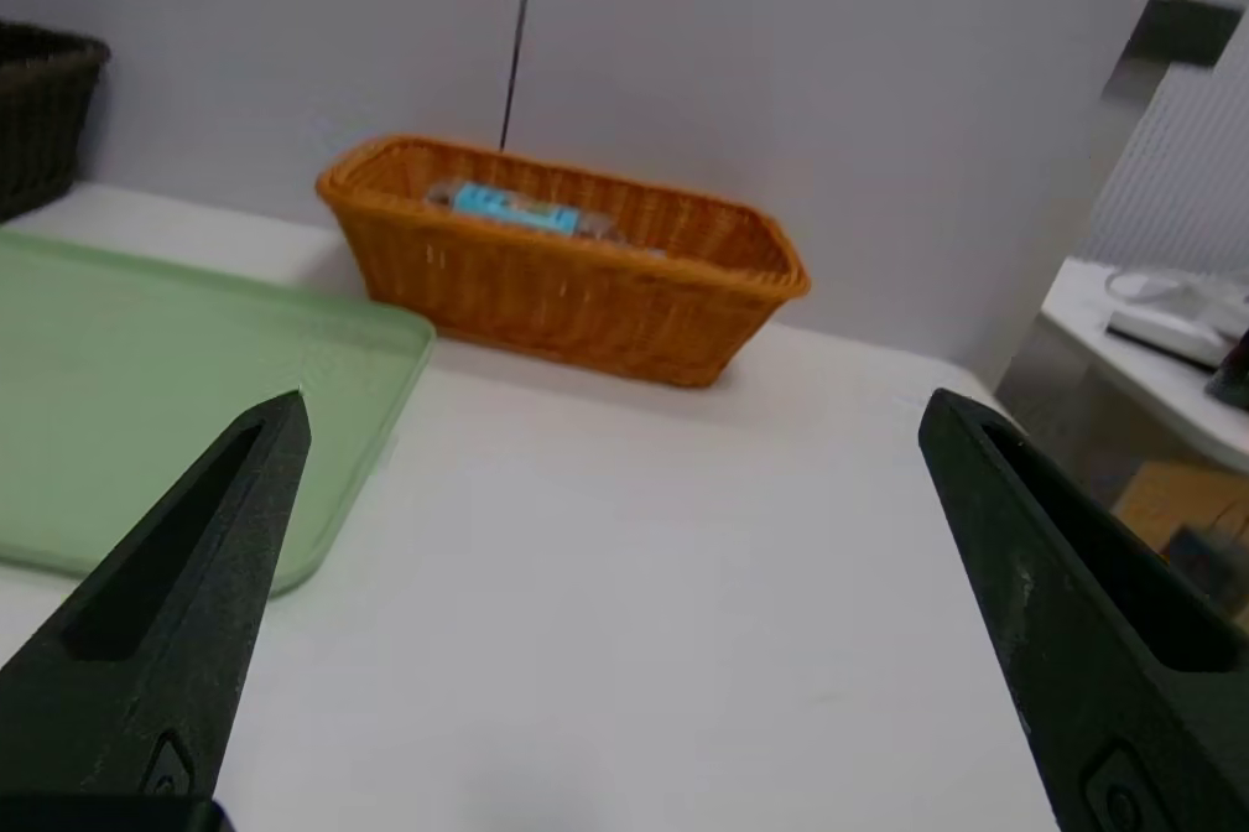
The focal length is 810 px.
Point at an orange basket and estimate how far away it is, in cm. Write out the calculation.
Location: (643, 307)
Opposite edges: (336, 216), (776, 309)
Size in pixels = sqrt((776 - 336)^2 + (309 - 216)^2) = 450 px
Actual size ≈ 25.3 cm
Distance = focal length * actual size / size in pixels = 810 * 25.3 / 450 = 45.5 cm
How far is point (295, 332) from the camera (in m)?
0.467
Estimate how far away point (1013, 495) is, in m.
0.094
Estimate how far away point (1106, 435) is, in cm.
95.3
